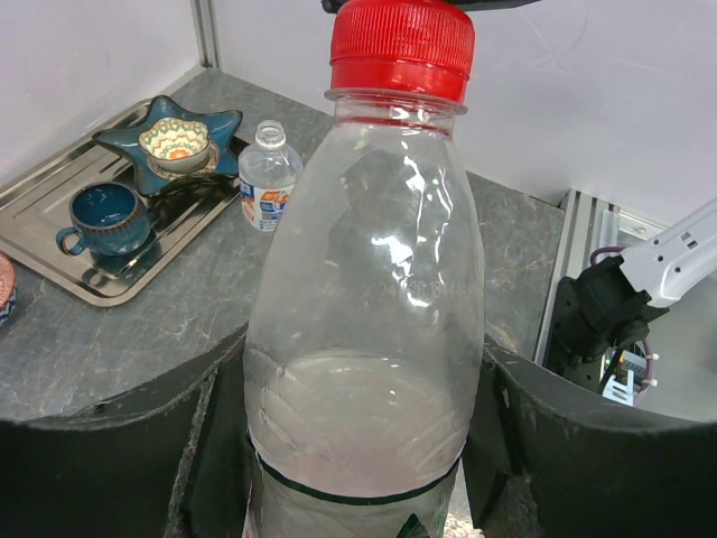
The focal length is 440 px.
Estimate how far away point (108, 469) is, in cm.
5.4
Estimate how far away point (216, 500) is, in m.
0.09
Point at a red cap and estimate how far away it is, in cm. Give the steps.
Position in the image: (407, 45)
Opposite edges: (333, 39), (471, 53)
Size in pixels = sqrt((471 - 333)^2 + (53 - 39)^2) = 139 px
Actual size: about 2.9 cm
Distance from the camera = focal length * actual size / size in pixels = 440 * 2.9 / 139 = 9.2 cm
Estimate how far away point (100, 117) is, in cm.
69.0
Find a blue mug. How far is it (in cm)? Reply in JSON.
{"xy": [110, 218], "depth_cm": 56.2}
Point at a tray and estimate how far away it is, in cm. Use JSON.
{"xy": [34, 204], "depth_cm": 58.4}
